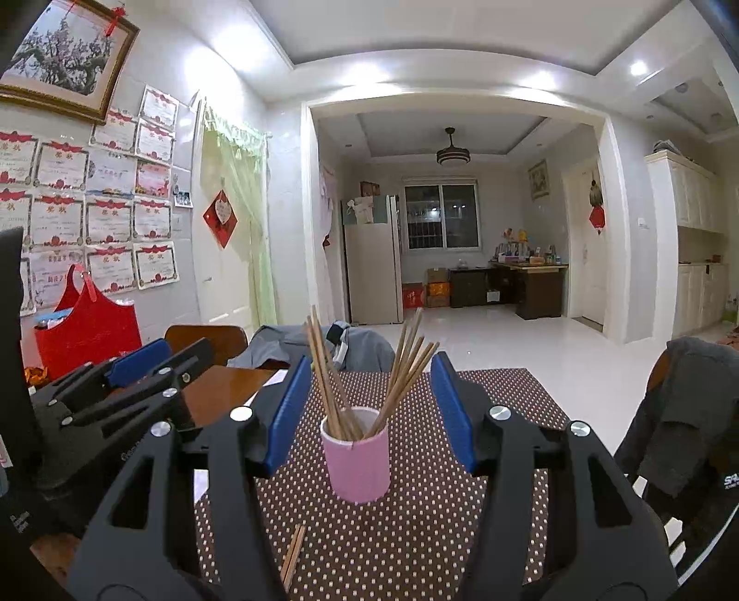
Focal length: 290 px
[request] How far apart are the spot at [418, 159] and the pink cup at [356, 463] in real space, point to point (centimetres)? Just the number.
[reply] 483
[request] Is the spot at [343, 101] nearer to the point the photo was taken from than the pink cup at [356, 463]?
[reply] no
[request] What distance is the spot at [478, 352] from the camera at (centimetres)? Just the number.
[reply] 247
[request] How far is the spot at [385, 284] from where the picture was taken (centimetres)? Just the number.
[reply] 375
